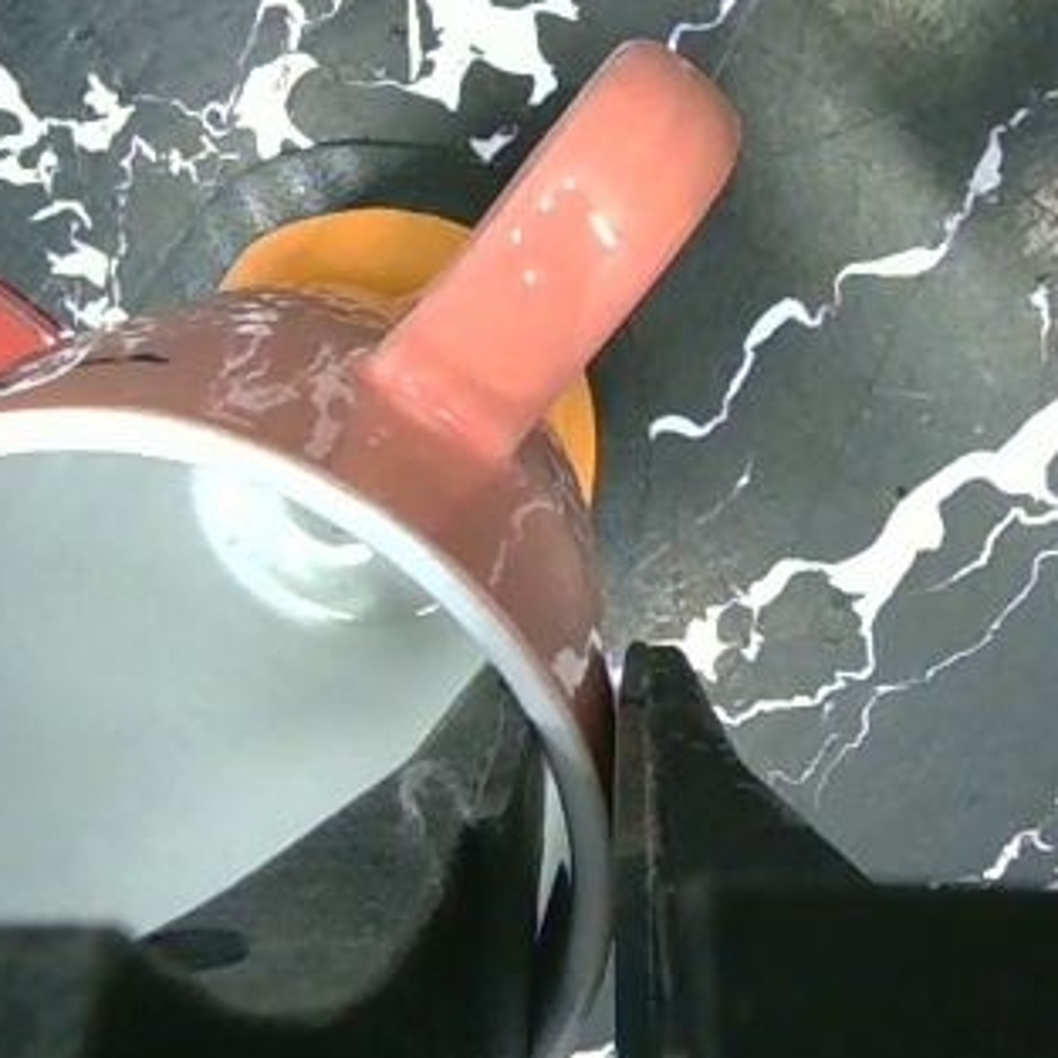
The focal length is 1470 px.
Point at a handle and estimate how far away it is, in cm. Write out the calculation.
Pixel: (579, 234)
Endpoints: (429, 421), (705, 78)
Size in pixels = √((705 − 429)² + (421 − 78)²) = 440 px
Real size ≈ 3.8 cm
Distance = focal length × real size / size in pixels = 1470 × 3.8 / 440 = 12.7 cm
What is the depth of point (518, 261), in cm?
12.3
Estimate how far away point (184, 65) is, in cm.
20.5
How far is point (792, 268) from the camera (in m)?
0.21
